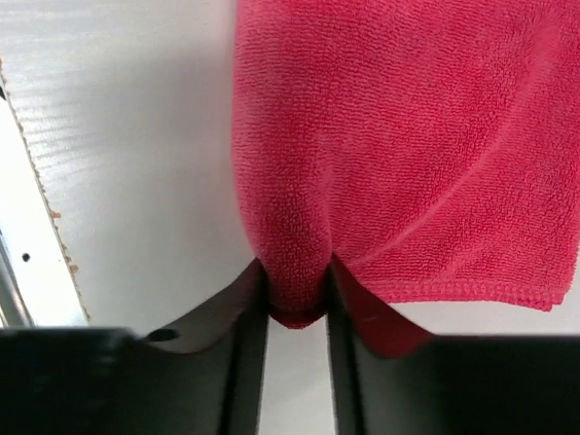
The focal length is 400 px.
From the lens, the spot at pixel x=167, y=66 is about 13 cm away.
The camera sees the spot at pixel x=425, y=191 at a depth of 16 cm.
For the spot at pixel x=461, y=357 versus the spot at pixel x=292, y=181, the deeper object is the spot at pixel x=292, y=181.
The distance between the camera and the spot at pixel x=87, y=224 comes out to 13 cm.
